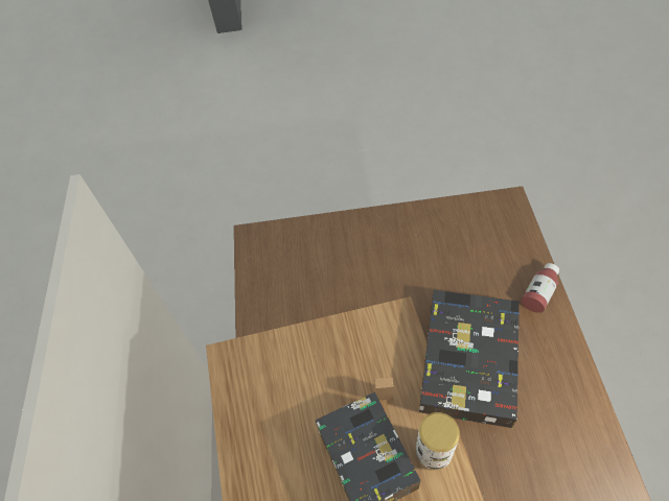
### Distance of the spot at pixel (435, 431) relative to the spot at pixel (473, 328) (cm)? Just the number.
25

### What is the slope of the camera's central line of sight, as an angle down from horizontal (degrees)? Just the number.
55

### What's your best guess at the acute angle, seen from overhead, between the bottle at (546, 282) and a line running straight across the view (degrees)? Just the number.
56

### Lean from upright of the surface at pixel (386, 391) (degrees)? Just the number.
1

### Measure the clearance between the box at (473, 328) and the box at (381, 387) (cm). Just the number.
5

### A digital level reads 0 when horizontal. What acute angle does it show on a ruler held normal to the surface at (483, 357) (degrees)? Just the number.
90

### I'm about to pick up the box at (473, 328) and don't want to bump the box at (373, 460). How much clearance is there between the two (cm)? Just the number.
7

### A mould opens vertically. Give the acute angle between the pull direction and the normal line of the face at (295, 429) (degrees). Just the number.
0

